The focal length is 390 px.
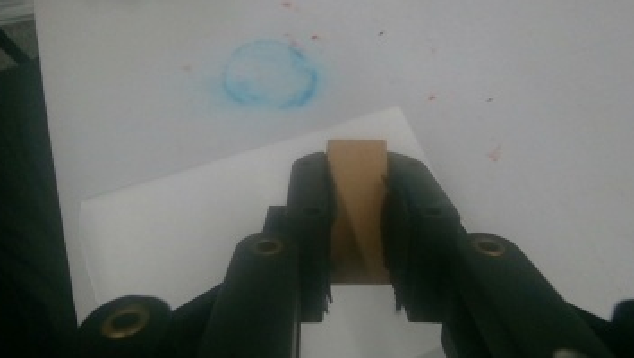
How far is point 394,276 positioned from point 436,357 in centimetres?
8.3

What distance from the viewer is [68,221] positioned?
0.529 feet

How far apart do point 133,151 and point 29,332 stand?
0.081 meters

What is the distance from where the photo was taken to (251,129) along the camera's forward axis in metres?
0.187

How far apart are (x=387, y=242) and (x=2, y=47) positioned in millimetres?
307

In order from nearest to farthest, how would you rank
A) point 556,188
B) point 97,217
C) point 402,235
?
point 402,235, point 97,217, point 556,188

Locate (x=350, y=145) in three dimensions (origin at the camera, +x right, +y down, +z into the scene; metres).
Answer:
(0.009, -0.009, 0.103)

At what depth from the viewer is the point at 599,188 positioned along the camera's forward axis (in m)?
0.189

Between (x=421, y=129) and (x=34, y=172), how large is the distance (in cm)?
18.8

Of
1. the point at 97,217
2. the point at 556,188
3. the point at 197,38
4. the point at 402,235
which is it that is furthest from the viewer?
the point at 197,38

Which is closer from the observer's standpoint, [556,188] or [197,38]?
[556,188]

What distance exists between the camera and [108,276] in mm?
153

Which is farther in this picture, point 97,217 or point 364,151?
point 97,217

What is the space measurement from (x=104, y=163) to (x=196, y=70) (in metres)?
0.064

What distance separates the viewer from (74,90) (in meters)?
0.188

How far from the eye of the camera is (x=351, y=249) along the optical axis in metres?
0.097

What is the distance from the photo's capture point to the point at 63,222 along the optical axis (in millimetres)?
161

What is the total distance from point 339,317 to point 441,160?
8.9 cm

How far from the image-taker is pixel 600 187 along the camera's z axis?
0.190 metres

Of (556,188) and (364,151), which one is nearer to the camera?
(364,151)

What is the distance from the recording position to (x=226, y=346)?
52 mm

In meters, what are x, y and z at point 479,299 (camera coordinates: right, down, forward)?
(0.026, 0.019, 0.062)

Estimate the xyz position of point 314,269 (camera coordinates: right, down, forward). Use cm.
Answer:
(0.0, 1.8, 7.9)
